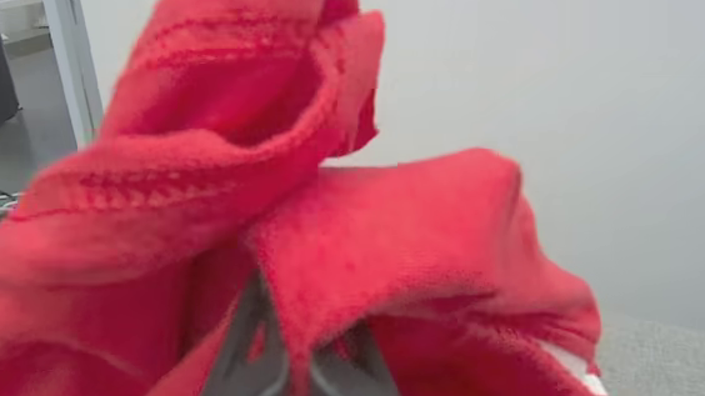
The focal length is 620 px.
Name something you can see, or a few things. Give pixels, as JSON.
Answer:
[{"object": "garment", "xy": [219, 184]}]

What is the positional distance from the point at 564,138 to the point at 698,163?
11.6cm

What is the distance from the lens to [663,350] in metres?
0.35

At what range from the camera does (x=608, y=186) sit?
1.974 feet

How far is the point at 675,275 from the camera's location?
60.8cm

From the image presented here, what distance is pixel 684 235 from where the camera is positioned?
591 millimetres

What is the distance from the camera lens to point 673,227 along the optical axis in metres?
0.59

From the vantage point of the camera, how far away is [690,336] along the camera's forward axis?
14.33 inches

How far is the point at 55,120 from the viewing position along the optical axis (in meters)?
1.87

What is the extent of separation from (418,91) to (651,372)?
385 millimetres

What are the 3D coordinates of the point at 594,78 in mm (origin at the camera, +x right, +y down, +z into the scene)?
(216, -107, 570)

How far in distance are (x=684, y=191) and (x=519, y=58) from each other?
194mm

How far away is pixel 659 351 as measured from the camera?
346mm

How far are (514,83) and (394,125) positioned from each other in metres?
0.13

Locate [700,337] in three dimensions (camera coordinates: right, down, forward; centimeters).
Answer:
(20.3, 8.2, 36.1)
